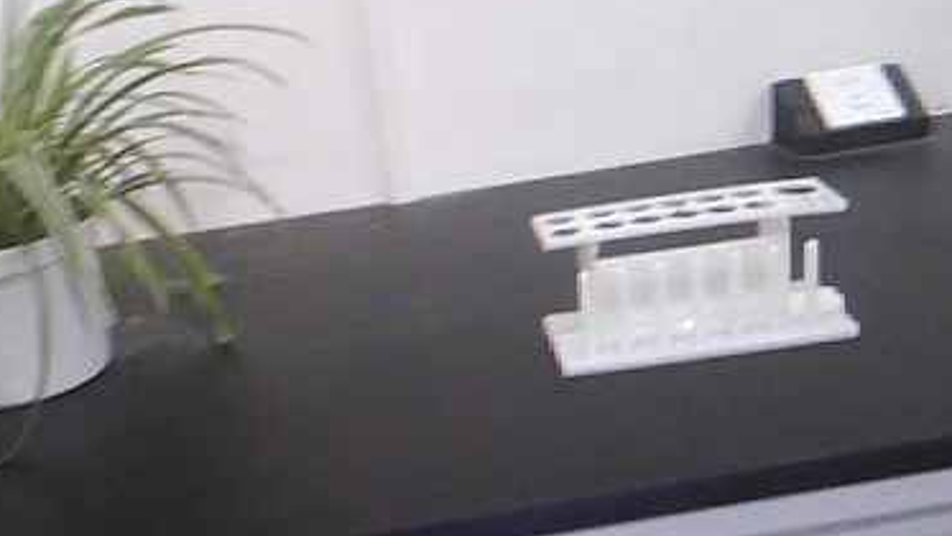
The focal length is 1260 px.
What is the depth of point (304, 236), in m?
1.32
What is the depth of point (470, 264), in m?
1.17
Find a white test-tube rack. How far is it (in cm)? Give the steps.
Pixel: (726, 297)
Opposite edges: (686, 194), (707, 359)
Span in pixels = √((707 - 686)² + (359 - 194)²) = 166 px
True span ≈ 12.4 cm
Depth = focal length · true span / span in pixels = 1260 · 12.4 / 166 = 94.1 cm
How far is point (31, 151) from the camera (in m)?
0.89
